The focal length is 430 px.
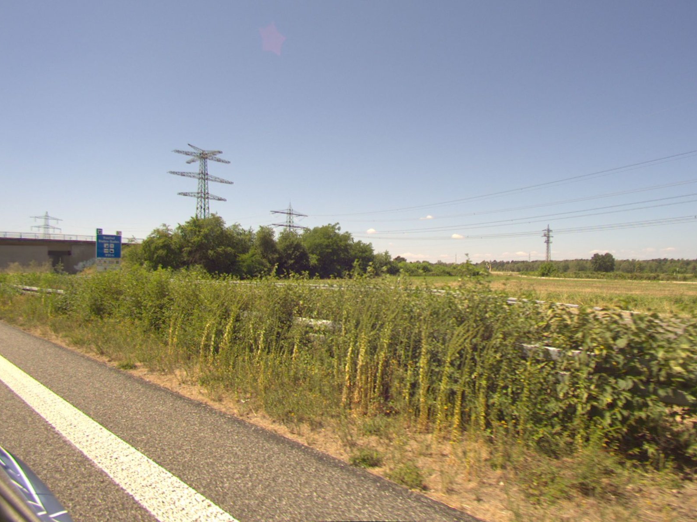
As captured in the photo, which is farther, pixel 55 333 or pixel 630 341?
pixel 55 333

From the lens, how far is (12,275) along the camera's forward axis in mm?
20148

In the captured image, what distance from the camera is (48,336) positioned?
9617 mm

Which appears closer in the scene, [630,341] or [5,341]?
[630,341]

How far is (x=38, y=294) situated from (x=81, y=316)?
5.40m

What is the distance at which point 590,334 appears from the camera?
11.0 ft

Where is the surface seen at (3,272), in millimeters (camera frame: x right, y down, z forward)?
(-17065, 570, 22352)

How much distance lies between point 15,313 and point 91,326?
481 centimetres

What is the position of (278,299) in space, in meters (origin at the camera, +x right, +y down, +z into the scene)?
(-0.97, 0.52, 6.12)

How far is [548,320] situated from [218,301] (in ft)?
16.4

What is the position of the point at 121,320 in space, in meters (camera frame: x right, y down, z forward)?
(-4.83, 1.25, 9.53)

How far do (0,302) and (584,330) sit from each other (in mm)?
19173

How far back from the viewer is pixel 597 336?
3474 mm

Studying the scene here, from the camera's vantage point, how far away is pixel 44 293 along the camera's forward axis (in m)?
13.7

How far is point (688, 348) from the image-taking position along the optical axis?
292 cm

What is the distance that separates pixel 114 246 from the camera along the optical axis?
72610 millimetres

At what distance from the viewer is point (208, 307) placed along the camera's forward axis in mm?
7385

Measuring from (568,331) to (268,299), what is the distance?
408 cm

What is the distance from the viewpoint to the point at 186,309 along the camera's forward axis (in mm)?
8025

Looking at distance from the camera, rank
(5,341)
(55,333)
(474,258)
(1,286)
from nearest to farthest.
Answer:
(474,258), (5,341), (55,333), (1,286)

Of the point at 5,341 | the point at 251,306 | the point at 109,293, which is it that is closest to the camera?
the point at 251,306

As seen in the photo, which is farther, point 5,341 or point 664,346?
point 5,341

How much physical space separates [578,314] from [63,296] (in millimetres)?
13504
